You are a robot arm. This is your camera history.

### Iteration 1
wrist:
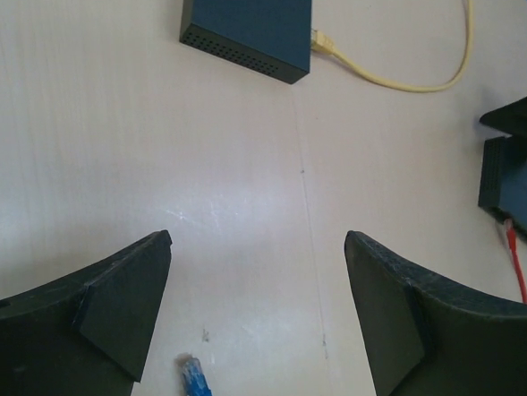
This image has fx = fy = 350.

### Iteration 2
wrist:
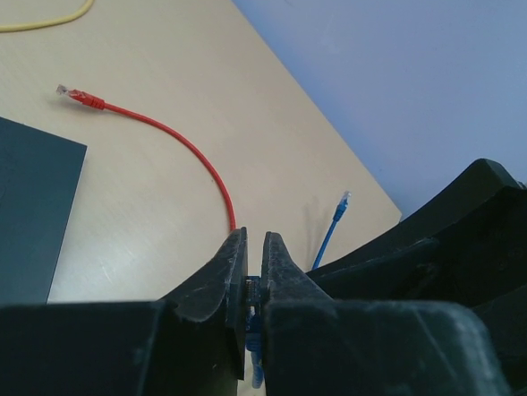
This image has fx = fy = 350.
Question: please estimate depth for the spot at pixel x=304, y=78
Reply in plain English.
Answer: The distance from the camera to the spot at pixel x=304, y=78 comes out to 0.689m.

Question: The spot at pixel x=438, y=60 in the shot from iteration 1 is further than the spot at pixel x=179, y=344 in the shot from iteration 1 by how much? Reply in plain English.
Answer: The extra depth of the spot at pixel x=438, y=60 in the shot from iteration 1 over the spot at pixel x=179, y=344 in the shot from iteration 1 is 0.205m.

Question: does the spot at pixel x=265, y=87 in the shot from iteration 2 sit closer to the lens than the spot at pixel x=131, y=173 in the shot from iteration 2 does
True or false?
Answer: false

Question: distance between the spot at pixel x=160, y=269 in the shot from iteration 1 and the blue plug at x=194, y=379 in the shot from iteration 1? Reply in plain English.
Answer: From the spot at pixel x=160, y=269 in the shot from iteration 1 to the blue plug at x=194, y=379 in the shot from iteration 1 it is 0.110m.

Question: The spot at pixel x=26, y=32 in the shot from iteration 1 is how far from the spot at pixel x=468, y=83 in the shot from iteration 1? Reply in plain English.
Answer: From the spot at pixel x=468, y=83 in the shot from iteration 1 to the spot at pixel x=26, y=32 in the shot from iteration 1 it is 0.487m.

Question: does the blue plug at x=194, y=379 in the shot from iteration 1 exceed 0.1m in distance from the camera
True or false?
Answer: true

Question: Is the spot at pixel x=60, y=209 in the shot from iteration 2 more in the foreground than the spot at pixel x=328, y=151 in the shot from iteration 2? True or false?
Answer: true

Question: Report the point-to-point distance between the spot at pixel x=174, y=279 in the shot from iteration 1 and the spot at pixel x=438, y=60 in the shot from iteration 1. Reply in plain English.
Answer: Measured point to point, the spot at pixel x=174, y=279 in the shot from iteration 1 and the spot at pixel x=438, y=60 in the shot from iteration 1 are 0.404m apart.

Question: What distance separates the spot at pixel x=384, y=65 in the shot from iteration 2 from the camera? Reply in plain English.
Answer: As far as I can tell, the spot at pixel x=384, y=65 in the shot from iteration 2 is 0.609m from the camera.

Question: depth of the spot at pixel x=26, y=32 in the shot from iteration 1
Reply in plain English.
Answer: The distance from the camera to the spot at pixel x=26, y=32 in the shot from iteration 1 is 0.198m.

